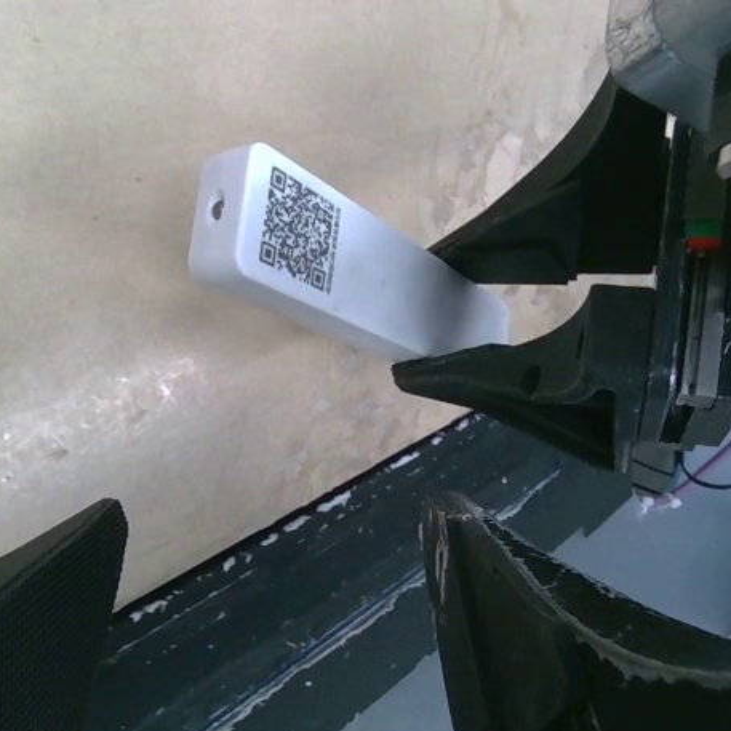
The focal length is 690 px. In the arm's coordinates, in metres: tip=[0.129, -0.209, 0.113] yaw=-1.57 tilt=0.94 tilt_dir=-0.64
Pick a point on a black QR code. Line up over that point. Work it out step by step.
Black QR code: at (301, 224)
Where the gripper would land: (89, 428)
Offset right in the image ≈ 0.027 m
Offset up in the image ≈ 0.062 m
Image right, in the arm's axes = (cos(yaw), sin(yaw)) = (cos(-1.57), sin(-1.57)) = (0.001, -1.000)
Image up, in the arm's axes = (-sin(yaw), cos(yaw)) = (1.000, 0.001)
Move = offset right × image right + offset up × image up = 0.027 × (0.001, -1.000) + 0.062 × (1.000, 0.001) = (0.062, -0.027) m
Goal = tip + move = (0.129, -0.209) + (0.062, -0.027) = (0.191, -0.236) m
Length of the move = √(0.062² + (-0.027)²) = 0.068 m
Lined up to begin with (within 0.02 m)? 0.068 ≥ 0.02, so no
